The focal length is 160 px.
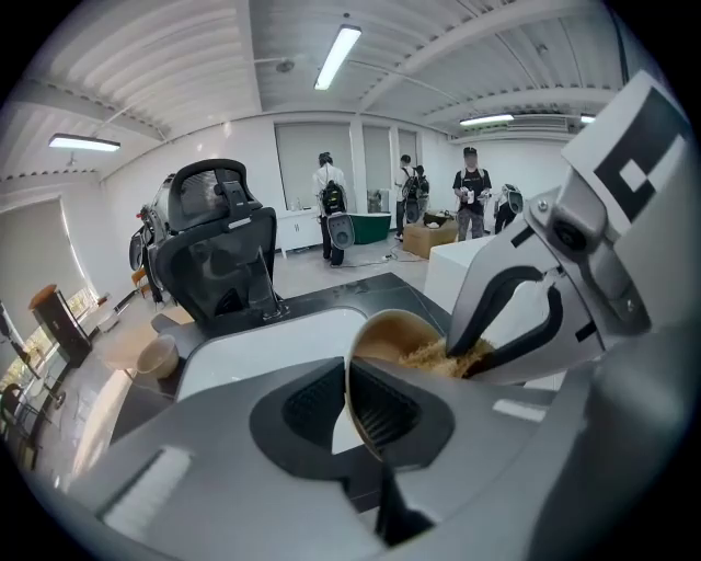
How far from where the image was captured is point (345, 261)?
8.437ft

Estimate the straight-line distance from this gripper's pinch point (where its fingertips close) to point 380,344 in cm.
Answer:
3.9

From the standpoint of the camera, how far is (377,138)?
305.4cm

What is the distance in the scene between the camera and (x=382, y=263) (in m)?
2.442

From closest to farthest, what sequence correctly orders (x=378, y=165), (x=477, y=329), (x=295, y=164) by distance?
(x=477, y=329) → (x=295, y=164) → (x=378, y=165)

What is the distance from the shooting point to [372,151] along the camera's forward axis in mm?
3167

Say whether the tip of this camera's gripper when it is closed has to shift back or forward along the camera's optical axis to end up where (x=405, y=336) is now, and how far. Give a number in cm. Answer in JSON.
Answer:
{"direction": "forward", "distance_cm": 3.3}

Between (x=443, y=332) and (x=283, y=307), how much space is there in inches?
15.63

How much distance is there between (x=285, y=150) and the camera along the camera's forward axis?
2.618m

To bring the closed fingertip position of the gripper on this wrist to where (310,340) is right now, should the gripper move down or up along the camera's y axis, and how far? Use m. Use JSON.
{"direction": "down", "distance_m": 0.085}

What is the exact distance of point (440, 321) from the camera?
337 mm

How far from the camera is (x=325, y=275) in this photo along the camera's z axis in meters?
2.241

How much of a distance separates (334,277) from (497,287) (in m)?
2.107

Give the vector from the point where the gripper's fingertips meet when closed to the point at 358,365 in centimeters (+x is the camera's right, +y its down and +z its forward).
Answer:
(0.0, 0.1, -1.7)

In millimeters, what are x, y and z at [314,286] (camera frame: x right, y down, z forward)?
(-385, 124, 2020)

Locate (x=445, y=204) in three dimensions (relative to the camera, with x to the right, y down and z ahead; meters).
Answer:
(2.780, -2.026, 3.997)

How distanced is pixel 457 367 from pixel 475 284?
0.199 ft

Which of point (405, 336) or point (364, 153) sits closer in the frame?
point (405, 336)

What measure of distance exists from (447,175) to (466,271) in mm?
4400

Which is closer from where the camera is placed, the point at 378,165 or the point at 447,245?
the point at 447,245

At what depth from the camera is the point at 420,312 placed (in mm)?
372

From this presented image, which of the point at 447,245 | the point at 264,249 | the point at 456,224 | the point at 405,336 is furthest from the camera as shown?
the point at 456,224

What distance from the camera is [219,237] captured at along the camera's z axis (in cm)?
40.9

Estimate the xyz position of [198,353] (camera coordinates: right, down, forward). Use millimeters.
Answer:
(-359, 188, 302)

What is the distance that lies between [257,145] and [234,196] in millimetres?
3186

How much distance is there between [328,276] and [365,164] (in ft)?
9.121
